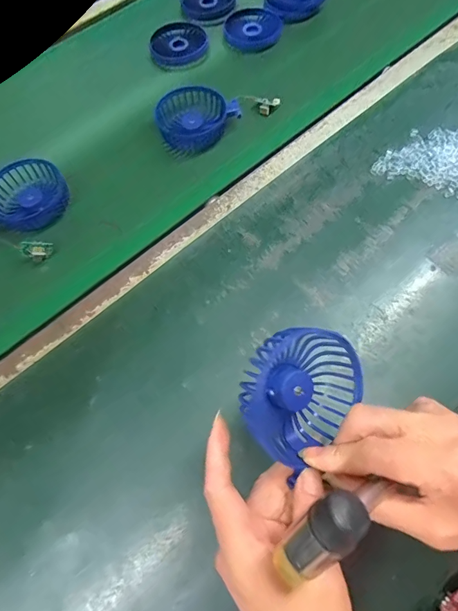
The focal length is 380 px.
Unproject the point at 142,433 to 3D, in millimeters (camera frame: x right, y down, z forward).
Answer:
(-77, 114, 341)

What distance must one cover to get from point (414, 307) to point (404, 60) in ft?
1.187

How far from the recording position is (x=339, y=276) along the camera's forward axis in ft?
1.305

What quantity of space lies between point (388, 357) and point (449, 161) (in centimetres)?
24.8

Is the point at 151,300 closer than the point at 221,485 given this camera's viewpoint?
No

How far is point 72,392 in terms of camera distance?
1.183 feet

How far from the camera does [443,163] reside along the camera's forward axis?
1.439 feet

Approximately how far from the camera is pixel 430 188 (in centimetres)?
43.4

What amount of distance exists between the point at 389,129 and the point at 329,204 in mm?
138

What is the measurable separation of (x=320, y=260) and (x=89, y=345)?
0.251m

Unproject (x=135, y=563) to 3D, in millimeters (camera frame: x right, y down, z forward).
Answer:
(-75, 205, 307)

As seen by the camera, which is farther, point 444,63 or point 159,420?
point 444,63

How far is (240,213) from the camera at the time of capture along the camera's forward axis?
43.1 cm

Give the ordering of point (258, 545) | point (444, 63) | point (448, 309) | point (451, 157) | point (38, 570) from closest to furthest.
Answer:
point (258, 545) → point (38, 570) → point (448, 309) → point (451, 157) → point (444, 63)

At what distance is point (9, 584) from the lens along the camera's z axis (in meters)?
0.301

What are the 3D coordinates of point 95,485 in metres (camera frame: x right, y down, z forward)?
(-0.114, 0.154, 0.328)

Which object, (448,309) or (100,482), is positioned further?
(448,309)

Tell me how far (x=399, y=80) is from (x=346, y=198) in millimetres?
209

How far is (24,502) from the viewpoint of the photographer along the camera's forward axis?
0.325 meters

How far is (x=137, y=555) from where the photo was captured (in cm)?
30.9

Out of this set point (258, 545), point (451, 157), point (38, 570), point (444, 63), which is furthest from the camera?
point (444, 63)

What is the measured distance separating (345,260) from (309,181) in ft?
0.361

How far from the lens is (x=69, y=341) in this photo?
0.385 meters
